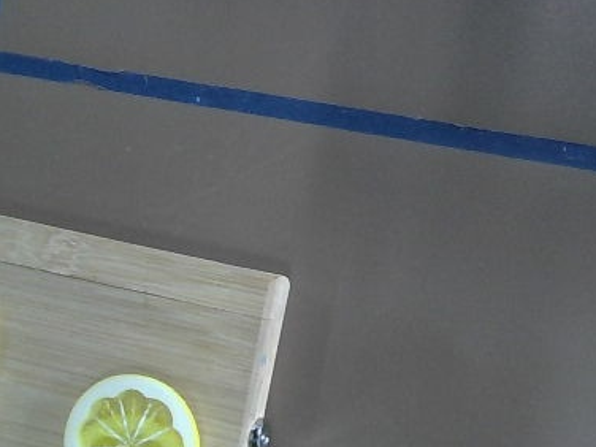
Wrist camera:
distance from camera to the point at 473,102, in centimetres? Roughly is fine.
31 cm.

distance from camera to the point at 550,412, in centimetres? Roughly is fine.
29 cm.

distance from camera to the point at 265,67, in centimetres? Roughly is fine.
33 cm.

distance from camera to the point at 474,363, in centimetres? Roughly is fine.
30 cm.

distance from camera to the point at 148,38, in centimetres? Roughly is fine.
35 cm.

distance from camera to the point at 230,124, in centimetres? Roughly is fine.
33 cm.

